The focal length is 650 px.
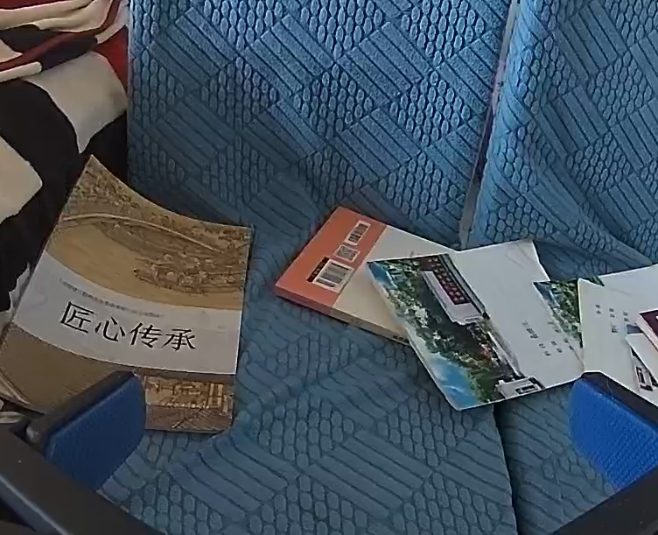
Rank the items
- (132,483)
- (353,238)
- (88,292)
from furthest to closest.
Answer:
(353,238)
(88,292)
(132,483)

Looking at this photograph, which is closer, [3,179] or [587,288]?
[3,179]

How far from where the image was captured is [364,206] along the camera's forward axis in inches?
27.34

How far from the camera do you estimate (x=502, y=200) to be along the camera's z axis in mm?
636

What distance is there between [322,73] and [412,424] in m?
0.34

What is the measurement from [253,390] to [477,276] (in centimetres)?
25.7

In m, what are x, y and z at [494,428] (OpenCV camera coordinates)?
(0.132, 0.132, 0.500)

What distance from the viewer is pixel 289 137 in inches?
25.86

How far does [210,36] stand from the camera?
0.60 m

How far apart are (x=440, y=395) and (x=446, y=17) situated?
34.2cm

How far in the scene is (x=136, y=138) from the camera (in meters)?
0.66

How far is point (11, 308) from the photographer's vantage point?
0.48 metres

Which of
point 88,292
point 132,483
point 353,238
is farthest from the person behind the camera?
point 353,238

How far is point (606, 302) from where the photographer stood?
2.066 ft

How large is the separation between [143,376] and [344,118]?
0.32 m

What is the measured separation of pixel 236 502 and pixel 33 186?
0.30 metres

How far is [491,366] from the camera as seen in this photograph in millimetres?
543

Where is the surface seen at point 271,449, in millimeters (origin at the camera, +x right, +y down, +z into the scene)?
(-43, 136, 466)

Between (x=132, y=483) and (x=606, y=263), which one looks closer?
(x=132, y=483)

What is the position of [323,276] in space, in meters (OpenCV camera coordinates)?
(-0.006, 0.008, 0.618)

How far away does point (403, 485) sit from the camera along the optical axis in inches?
17.86

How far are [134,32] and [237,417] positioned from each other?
38.6 centimetres

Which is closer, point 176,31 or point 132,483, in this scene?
point 132,483
